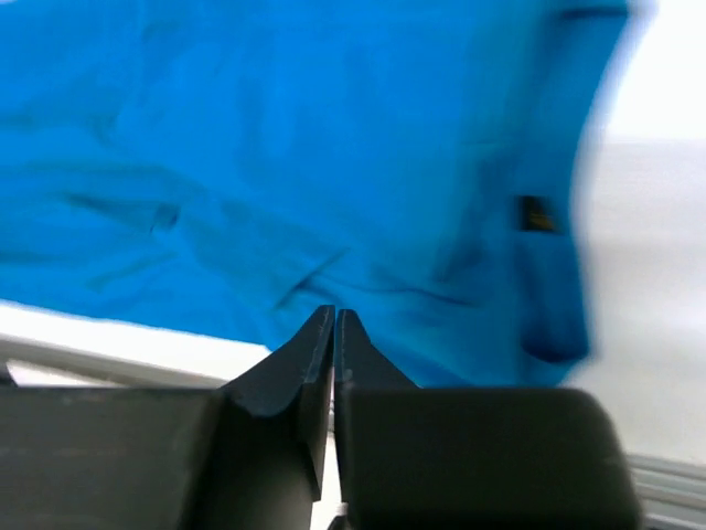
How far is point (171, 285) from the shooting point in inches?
11.24

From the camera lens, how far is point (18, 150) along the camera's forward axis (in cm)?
28.0

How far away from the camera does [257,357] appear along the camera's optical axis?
0.293 meters

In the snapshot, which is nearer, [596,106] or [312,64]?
[596,106]

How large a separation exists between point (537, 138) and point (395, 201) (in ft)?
0.216

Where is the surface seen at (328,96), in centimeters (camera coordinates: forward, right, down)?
(19.1, -1.1, -7.8)

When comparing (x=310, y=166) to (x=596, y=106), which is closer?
(x=596, y=106)

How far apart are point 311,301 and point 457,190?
10.6cm

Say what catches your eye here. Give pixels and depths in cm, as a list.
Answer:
- blue t-shirt [276,144]: 21.1 cm

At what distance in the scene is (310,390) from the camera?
88 mm

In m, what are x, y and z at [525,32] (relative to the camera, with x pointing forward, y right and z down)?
(0.153, 0.062, -0.086)

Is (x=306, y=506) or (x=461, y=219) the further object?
(x=461, y=219)

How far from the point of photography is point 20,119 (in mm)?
266

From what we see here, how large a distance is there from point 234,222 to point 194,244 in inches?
1.31

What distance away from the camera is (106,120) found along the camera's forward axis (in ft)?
0.791

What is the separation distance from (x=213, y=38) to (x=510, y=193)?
0.151m

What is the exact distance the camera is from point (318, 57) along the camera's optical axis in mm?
184

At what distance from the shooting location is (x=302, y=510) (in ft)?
0.270
